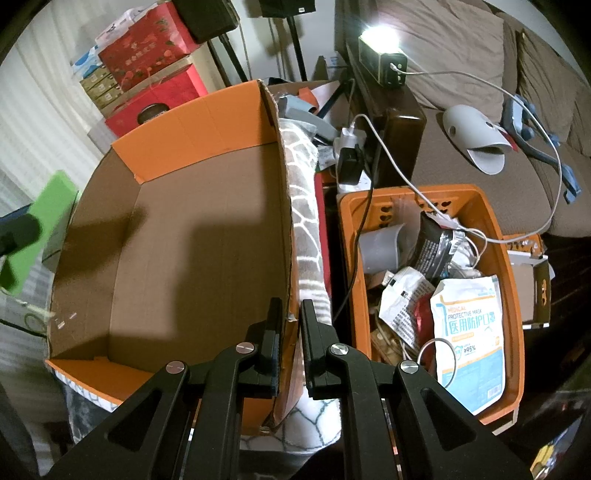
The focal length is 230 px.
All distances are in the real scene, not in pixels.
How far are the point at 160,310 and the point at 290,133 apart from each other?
27.2 centimetres

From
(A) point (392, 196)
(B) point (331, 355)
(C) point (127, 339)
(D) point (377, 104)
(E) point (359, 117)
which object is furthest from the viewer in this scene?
(E) point (359, 117)

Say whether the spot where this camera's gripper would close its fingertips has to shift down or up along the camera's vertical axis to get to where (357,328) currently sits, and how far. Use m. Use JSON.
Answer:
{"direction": "down", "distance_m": 0.056}

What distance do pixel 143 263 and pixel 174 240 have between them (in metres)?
0.05

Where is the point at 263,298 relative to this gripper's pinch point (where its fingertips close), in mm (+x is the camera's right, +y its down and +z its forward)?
(-25, 10, 64)

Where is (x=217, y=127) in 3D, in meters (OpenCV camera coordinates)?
(-0.093, -0.151, 0.253)

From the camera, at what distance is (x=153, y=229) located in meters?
0.26

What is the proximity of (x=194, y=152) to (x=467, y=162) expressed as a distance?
61.4 centimetres

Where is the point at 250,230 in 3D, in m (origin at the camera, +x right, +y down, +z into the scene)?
(-0.040, -0.015, 0.226)

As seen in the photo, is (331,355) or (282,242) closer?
(331,355)

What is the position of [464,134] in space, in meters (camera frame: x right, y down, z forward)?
(0.447, -0.285, 0.402)

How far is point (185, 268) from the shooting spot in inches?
8.73

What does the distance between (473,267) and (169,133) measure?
1.563 feet

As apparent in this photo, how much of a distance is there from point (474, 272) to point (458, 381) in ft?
0.49

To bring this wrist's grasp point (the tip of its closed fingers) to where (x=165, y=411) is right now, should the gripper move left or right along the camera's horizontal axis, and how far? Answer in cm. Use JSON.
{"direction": "left", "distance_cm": 3.7}

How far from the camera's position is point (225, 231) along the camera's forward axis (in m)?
0.23

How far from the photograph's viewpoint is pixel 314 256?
21.0cm

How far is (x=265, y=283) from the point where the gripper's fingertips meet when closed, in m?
0.07

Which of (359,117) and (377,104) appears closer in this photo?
(377,104)

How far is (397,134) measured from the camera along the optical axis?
320mm

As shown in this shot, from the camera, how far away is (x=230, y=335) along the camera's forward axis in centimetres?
18.3

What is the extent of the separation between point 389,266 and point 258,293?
6.61 inches

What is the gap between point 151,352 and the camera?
186 millimetres

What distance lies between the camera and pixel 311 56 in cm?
75.5

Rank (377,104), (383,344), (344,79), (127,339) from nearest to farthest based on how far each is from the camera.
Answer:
(127,339), (383,344), (377,104), (344,79)

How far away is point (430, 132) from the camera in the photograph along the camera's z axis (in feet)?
1.59

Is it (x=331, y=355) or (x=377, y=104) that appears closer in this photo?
(x=331, y=355)
